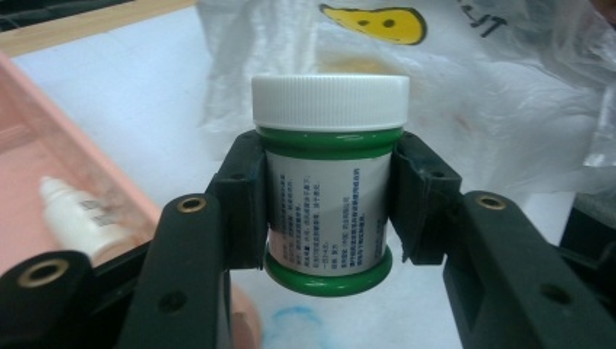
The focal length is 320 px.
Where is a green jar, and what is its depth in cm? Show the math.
Pixel: (330, 118)
Edge pixels: (330, 74), (330, 295)
Size in the image = 295 − 74 = 221 px
Actual size ≈ 6.0 cm
Depth = focal length × actual size ÷ size in the image = 320 × 6.0 ÷ 221 = 8.7 cm
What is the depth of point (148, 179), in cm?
24.1
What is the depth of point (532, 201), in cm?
27.5
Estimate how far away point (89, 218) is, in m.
0.18
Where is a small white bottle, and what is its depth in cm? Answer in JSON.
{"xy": [89, 233], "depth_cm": 17.6}
